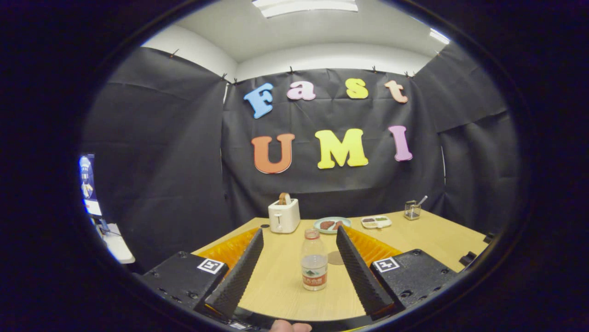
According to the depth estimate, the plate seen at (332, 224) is seven hundred sixty millimetres from the camera.
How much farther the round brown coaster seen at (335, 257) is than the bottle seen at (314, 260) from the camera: one hundred seventy-four millimetres.
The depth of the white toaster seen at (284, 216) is six hundred ninety-five millimetres.
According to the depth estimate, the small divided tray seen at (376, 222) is six hundred ninety-two millimetres from the camera.
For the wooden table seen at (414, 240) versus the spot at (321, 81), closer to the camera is the wooden table seen at (414, 240).
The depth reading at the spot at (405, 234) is five hundred five millimetres.
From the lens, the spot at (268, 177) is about one thousand twenty-four millimetres away.
